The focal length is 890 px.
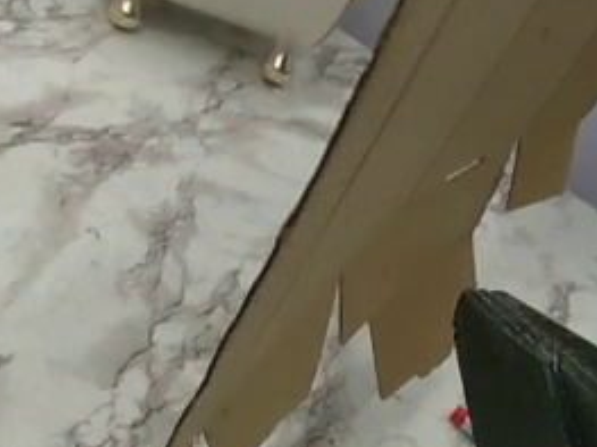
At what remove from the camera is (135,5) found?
65.0 centimetres

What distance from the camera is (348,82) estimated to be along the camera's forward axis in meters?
0.767

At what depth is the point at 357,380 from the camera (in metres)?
0.467

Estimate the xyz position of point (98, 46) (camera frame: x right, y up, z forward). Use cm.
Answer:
(-14.1, 12.5, 61.7)

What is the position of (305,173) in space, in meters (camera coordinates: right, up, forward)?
(0.004, 0.034, 0.608)

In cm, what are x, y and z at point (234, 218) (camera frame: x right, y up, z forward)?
(-3.8, 0.3, 52.8)

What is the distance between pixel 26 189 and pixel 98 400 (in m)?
0.138

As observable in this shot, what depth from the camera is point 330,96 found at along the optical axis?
725 mm

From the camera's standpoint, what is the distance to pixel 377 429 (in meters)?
0.445

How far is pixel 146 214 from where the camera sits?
49.3 centimetres

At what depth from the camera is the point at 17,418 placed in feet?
1.153

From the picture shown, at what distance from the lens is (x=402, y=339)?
411 millimetres

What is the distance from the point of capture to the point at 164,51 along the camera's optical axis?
0.658 m

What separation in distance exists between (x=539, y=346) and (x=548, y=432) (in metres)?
0.011

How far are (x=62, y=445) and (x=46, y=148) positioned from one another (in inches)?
7.98
